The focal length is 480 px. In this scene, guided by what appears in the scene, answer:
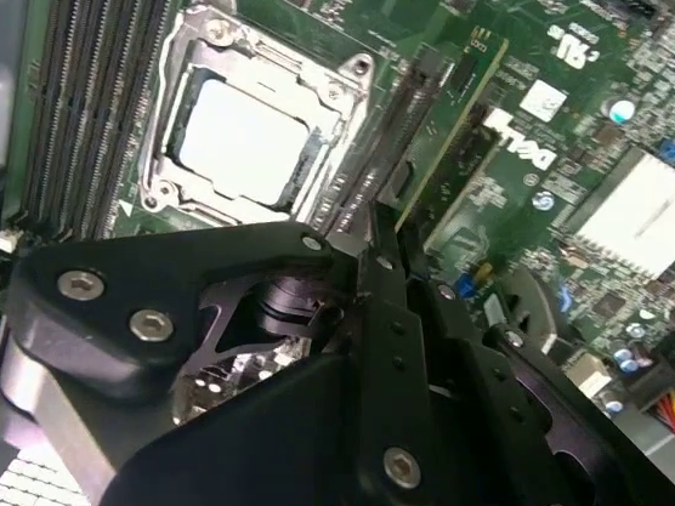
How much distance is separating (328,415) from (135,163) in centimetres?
17.1

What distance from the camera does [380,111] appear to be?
0.611 ft

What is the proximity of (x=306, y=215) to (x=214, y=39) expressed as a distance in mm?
77

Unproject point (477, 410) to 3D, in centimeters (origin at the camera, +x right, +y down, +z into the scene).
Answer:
(2.5, 2.8, 8.4)

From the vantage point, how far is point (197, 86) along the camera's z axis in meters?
0.182

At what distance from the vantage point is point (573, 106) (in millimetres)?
180

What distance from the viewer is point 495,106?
17.8cm

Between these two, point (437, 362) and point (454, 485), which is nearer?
point (454, 485)

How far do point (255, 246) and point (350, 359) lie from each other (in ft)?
0.109

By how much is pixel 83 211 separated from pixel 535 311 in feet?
0.644

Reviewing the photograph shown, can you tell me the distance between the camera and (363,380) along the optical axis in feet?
0.247

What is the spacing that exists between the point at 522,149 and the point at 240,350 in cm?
14.3

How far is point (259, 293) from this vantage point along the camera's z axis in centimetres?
11.0

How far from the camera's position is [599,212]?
7.40 inches

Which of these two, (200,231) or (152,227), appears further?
(152,227)

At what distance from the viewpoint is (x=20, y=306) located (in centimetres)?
6.8

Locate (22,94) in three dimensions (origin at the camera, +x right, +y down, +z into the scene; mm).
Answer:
(-126, -64, 195)

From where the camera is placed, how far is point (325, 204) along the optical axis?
0.681 feet

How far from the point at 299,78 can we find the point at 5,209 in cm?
15.1

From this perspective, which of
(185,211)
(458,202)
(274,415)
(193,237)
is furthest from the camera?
(185,211)

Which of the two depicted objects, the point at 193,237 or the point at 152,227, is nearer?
the point at 193,237

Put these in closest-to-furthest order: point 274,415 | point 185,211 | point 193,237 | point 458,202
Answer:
1. point 274,415
2. point 193,237
3. point 458,202
4. point 185,211

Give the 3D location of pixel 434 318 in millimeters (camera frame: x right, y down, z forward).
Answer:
(23, 16, 116)
